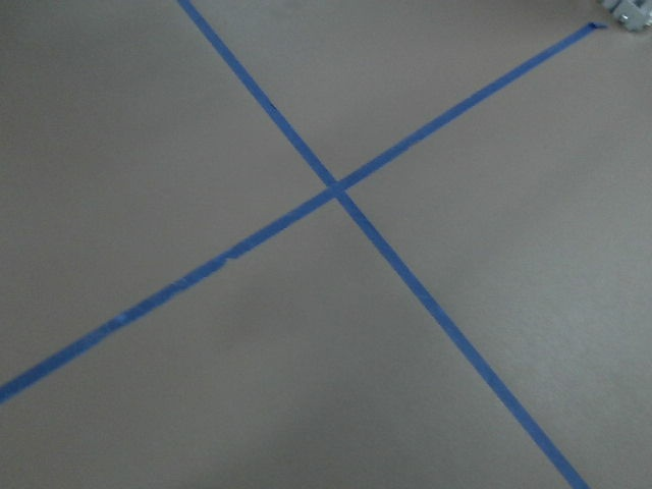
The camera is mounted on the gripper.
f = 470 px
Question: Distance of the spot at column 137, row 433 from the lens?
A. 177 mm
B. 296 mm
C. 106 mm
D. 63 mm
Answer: B

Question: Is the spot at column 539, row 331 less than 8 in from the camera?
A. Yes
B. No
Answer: B

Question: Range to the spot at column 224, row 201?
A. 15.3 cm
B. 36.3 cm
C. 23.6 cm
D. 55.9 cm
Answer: B

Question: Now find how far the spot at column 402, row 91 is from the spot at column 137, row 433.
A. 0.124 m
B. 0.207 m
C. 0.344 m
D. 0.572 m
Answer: C

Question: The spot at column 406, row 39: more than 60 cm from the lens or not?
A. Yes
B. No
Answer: B

